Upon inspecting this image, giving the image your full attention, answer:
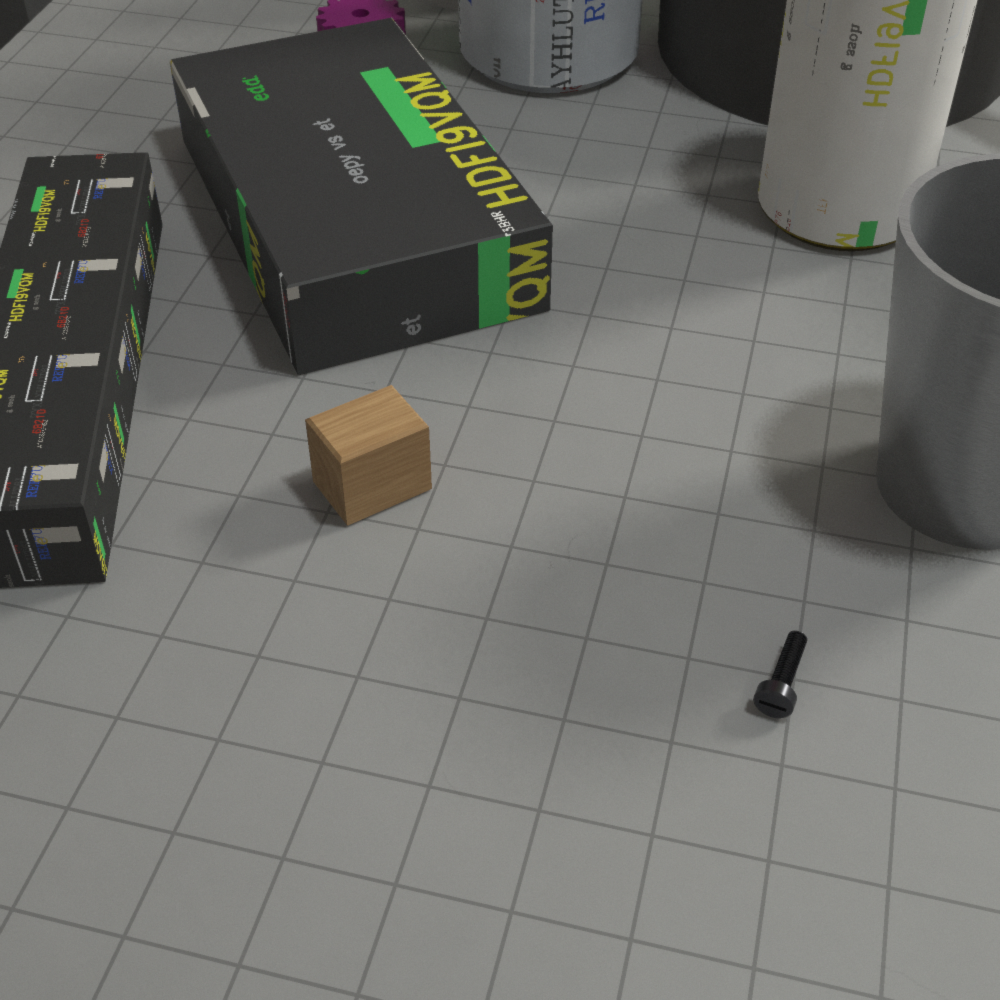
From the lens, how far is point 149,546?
443 millimetres

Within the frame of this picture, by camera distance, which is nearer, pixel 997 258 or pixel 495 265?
pixel 997 258

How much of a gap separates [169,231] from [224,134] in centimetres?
4.8

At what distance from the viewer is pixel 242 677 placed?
1.333ft

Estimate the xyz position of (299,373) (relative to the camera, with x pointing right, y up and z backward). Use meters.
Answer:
(-0.071, 0.045, -0.500)

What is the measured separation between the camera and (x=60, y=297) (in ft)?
1.56

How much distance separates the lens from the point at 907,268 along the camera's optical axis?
392mm

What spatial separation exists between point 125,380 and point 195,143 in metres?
0.15

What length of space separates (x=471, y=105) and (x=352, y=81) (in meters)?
0.08

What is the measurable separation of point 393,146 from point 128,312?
121 mm

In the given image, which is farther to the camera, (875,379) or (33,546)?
(875,379)

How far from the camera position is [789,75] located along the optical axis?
52.1cm

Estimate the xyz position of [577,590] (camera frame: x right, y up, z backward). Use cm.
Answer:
(2.4, -2.7, -43.0)

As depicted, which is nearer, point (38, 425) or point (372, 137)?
point (38, 425)

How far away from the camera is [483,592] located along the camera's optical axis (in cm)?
42.9

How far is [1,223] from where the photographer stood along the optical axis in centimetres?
56.8

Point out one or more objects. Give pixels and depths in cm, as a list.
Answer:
- box [71,358]: 45.4 cm

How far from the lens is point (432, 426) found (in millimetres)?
482
